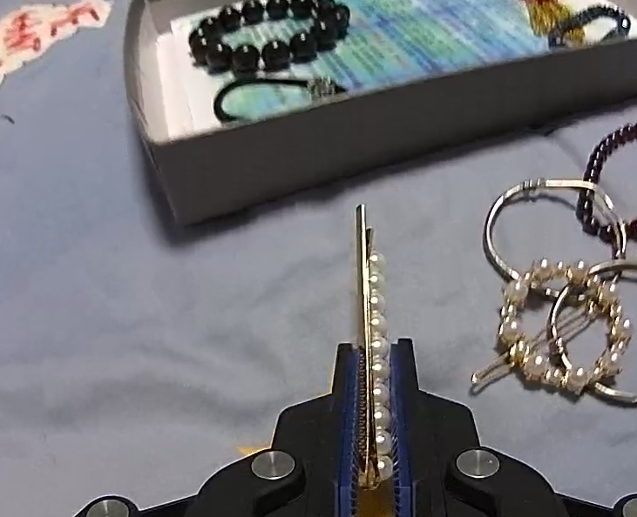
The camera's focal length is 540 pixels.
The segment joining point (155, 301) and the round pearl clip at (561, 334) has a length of 0.13 m.
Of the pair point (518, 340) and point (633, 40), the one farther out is point (633, 40).
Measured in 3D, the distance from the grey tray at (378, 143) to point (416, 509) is 0.14 m.
